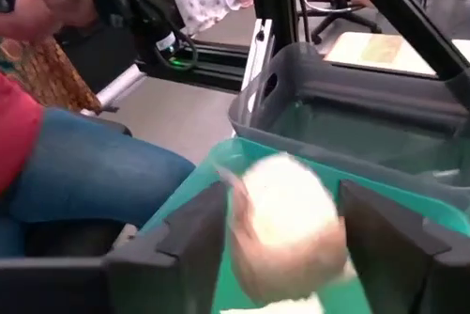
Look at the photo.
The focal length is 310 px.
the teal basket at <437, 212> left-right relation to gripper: Right
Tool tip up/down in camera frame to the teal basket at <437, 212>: Down
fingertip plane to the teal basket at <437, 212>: 6.9 centimetres
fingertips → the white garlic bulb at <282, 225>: 1.5 centimetres
